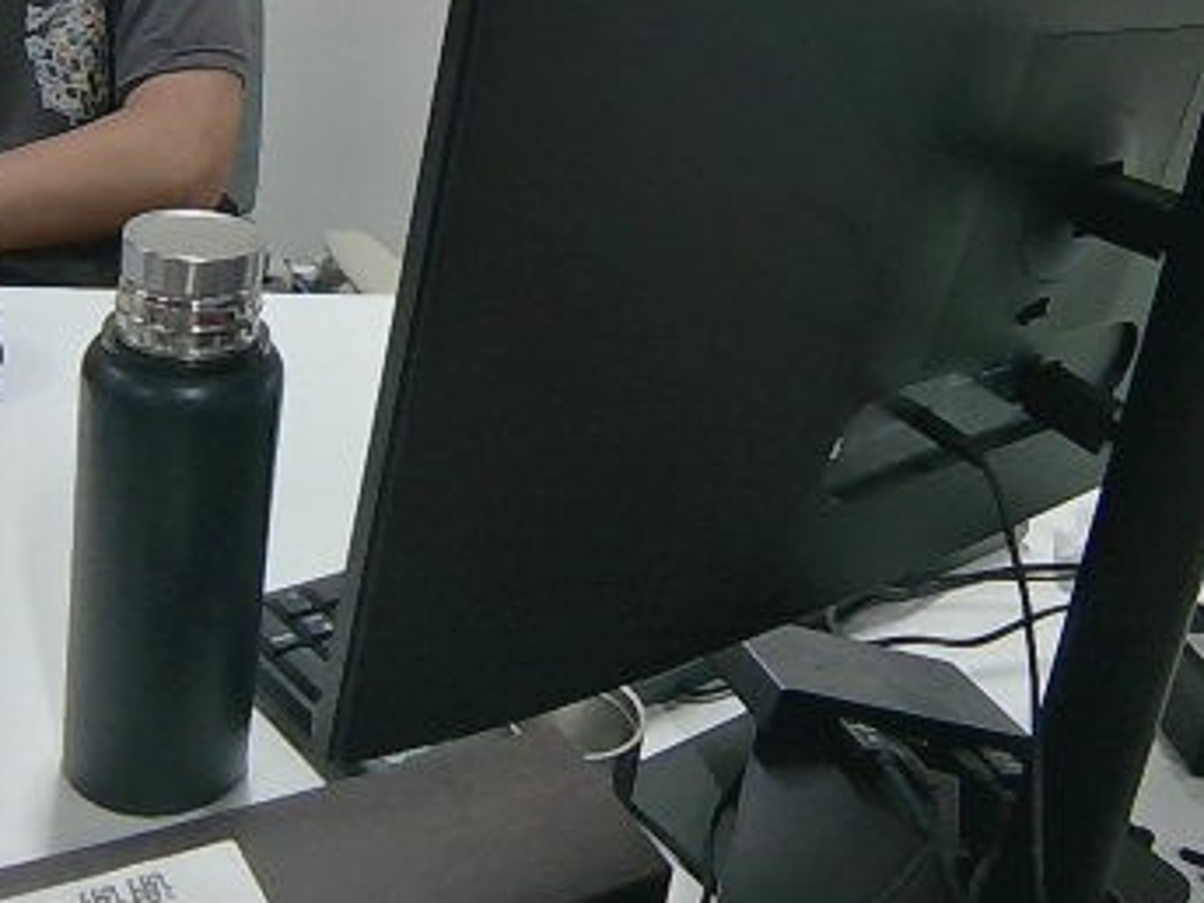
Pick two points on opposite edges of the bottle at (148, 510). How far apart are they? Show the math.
True span: about 6.7 cm
Edge pixels: (75, 506), (267, 519)
Apparent span = sqrt((267 - 75)^2 + (519 - 506)^2) = 192 px
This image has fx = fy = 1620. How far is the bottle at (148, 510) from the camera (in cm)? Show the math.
Depth = focal length * true span / apparent span = 1620 * 6.7 / 192 = 56.5 cm
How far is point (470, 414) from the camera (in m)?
0.423
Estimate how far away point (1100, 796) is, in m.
0.568
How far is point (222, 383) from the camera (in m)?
0.560
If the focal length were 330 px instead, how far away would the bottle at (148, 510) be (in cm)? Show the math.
Depth = focal length * true span / apparent span = 330 * 6.7 / 192 = 11.5 cm
